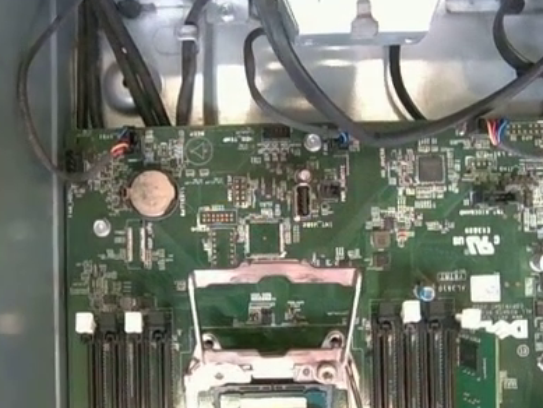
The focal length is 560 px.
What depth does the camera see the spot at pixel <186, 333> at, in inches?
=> Approx. 9.5 inches
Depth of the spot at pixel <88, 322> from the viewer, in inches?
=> Approx. 8.8 inches
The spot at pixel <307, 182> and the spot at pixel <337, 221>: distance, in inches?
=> Approx. 0.9 inches
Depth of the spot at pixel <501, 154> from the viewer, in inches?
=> Approx. 9.8 inches
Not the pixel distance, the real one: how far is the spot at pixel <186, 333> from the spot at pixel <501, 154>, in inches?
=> Approx. 6.3 inches
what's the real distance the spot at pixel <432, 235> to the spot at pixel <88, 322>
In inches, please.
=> Approx. 6.0 inches
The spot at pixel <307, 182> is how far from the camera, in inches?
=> Approx. 9.3 inches
